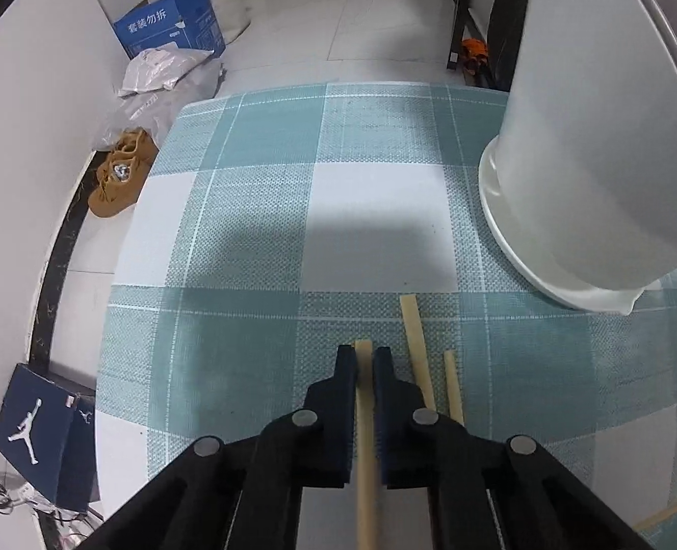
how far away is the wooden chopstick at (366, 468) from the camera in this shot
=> 10.5 centimetres
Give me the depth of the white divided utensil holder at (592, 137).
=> 5.7 centimetres
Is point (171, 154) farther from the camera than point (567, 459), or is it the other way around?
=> Point (171, 154)
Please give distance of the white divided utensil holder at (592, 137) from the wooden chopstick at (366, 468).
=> 13.5 centimetres
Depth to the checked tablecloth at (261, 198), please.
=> 16.0 centimetres
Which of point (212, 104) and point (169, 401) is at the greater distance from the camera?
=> Point (212, 104)
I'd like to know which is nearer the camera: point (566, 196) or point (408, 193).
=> Point (566, 196)
